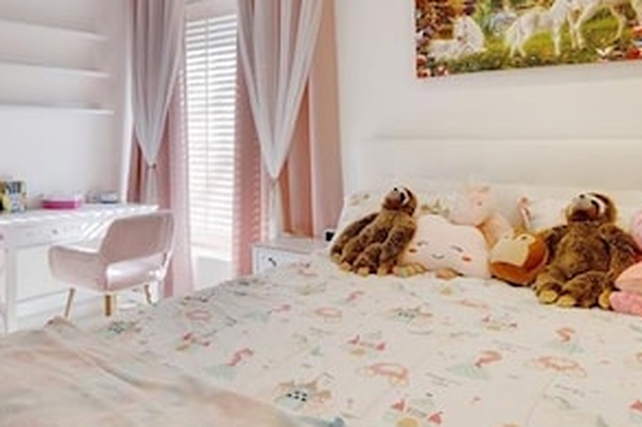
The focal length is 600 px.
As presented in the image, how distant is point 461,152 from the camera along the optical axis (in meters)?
3.00

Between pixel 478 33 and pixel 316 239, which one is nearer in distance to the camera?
pixel 478 33

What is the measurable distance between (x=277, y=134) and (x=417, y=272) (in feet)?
4.33

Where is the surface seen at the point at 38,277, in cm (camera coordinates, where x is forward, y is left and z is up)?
(379, 187, -42)

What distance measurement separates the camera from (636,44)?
265cm

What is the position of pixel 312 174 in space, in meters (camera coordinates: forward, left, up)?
(3.44, 0.07, 0.24)

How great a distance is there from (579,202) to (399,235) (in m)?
0.67

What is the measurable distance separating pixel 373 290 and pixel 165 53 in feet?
7.99

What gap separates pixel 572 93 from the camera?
9.25 feet

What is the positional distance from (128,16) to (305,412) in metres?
3.61

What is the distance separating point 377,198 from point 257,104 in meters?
1.01

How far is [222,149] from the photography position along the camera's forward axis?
4.12 meters

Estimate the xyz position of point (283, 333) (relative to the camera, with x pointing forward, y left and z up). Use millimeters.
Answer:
(1809, 122, -339)

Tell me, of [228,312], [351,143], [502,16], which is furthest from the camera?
[351,143]

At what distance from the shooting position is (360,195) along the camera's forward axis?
120 inches

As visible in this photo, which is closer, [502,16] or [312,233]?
[502,16]

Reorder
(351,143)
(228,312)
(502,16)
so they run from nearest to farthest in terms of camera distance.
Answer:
(228,312), (502,16), (351,143)

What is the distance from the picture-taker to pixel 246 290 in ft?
7.31

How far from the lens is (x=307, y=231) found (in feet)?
11.6

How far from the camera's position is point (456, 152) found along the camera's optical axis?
3014 mm

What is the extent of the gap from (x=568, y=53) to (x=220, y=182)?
2.32m

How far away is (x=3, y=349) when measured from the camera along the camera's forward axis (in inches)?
58.8

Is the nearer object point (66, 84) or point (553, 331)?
point (553, 331)
